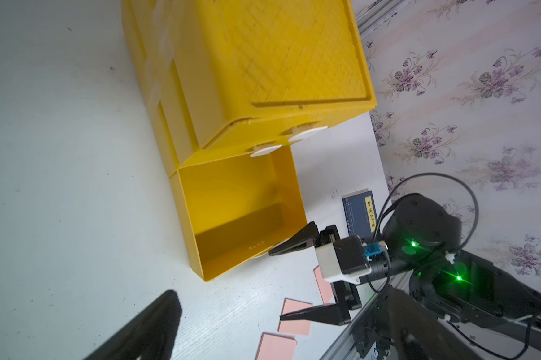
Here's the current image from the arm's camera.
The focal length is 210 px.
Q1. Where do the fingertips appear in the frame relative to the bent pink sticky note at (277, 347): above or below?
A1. above

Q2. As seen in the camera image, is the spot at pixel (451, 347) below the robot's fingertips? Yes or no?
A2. yes

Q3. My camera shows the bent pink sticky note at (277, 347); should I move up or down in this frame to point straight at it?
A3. down

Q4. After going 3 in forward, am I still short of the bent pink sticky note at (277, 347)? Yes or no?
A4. yes

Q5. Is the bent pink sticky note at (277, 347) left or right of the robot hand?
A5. left

